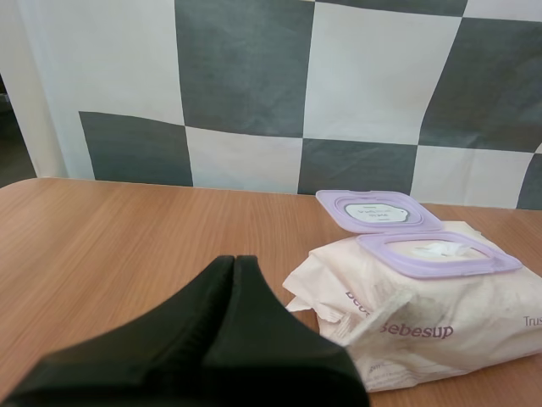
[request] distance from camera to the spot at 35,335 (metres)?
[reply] 0.251
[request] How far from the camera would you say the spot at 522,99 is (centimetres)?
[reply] 39.2
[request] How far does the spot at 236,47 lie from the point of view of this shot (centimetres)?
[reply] 38.2
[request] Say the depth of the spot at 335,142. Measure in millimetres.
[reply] 433
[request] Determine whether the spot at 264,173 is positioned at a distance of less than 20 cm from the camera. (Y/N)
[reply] N
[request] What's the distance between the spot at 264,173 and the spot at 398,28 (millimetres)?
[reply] 233
